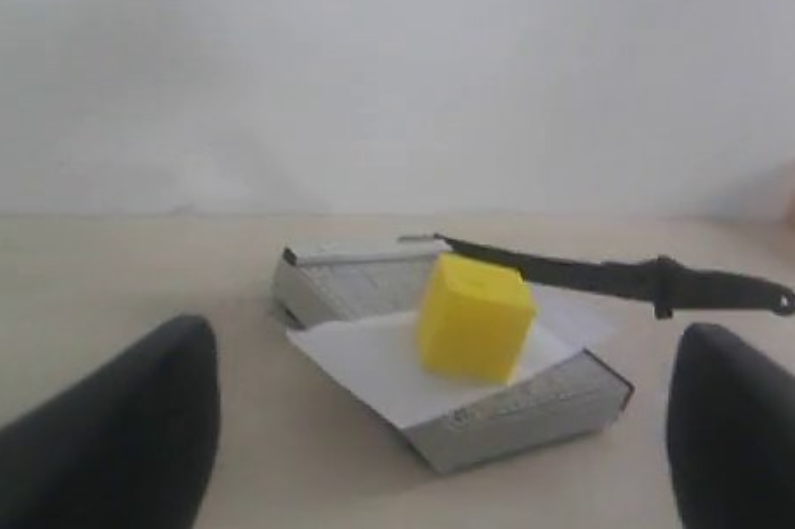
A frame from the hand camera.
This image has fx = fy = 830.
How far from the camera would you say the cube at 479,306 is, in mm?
542 millimeters or so.
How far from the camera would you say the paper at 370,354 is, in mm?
549 millimeters or so.
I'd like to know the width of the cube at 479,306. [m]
About 0.073 meters, judging by the image.
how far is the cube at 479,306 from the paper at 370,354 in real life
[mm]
Roughly 79 millimeters in a straight line.
